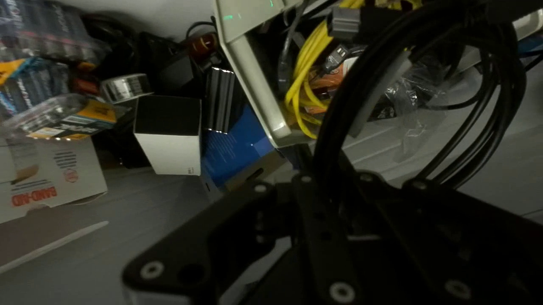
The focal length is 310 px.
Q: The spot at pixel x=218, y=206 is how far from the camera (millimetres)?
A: Approximately 105mm.
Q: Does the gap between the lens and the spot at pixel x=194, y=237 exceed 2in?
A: Yes
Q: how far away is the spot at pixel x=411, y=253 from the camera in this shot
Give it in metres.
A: Somewhere near 0.081m.
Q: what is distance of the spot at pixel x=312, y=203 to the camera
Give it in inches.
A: Close to 4.0in.
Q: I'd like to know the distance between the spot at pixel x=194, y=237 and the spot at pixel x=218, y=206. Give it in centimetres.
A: Somewhere around 1.7cm.
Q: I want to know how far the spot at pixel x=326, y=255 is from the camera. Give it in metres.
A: About 0.076m from the camera.
